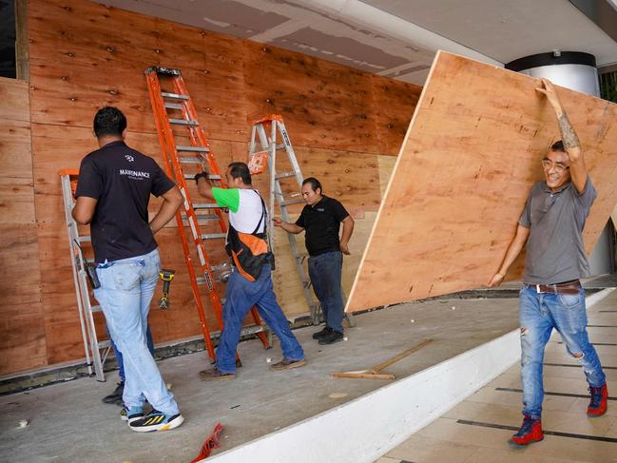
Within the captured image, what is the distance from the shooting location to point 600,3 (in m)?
5.41

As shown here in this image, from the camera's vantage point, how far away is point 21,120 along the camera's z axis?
12.1ft

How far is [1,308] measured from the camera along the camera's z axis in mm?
3520

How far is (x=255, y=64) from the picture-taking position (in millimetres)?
5203

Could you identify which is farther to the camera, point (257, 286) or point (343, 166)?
point (343, 166)

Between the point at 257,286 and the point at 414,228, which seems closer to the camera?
the point at 414,228

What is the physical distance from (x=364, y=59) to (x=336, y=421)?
15.4 ft

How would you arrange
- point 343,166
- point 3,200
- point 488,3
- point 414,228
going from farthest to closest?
point 343,166 → point 488,3 → point 3,200 → point 414,228

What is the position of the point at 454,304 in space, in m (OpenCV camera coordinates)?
(1.72, 0.86, 6.13)

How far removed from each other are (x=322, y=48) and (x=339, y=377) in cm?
374

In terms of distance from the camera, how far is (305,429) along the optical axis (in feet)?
7.36

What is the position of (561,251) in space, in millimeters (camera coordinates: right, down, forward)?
(1210, 96, 2498)

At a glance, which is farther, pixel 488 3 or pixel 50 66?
pixel 488 3

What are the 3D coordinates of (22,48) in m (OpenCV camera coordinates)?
(-2.05, -1.31, 3.74)

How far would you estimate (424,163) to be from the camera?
206cm

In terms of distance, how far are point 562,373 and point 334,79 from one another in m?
3.97

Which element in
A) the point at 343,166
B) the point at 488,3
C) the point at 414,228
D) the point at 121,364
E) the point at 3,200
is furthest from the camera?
the point at 343,166

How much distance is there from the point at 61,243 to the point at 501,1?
14.4 ft

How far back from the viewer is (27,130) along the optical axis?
3713 mm

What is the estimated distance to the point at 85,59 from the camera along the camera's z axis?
403 centimetres

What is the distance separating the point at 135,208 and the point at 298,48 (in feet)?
11.7

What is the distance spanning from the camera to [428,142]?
202 cm

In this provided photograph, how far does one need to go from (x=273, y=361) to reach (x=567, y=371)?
2.06m
